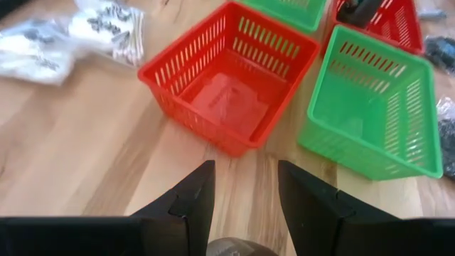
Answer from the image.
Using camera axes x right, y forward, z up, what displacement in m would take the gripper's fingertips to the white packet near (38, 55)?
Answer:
(-0.185, 0.100, 0.088)
